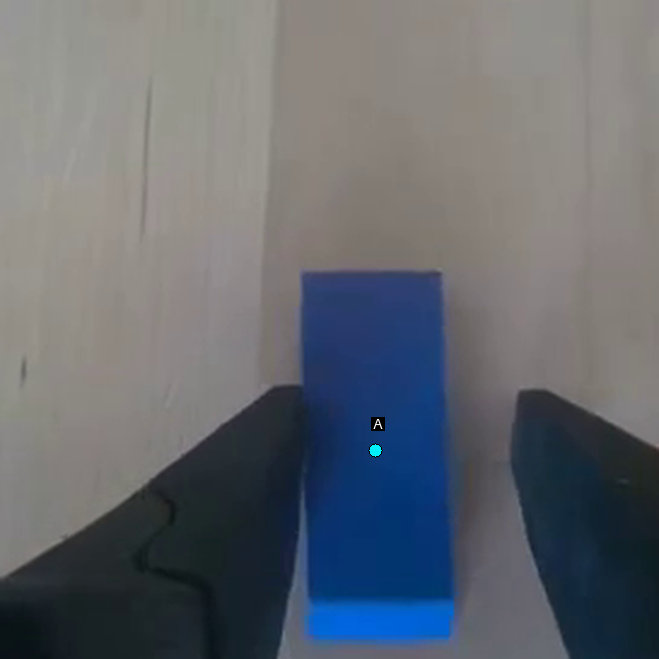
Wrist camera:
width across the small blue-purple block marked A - 17 millimeters
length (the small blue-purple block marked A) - 46 millimeters
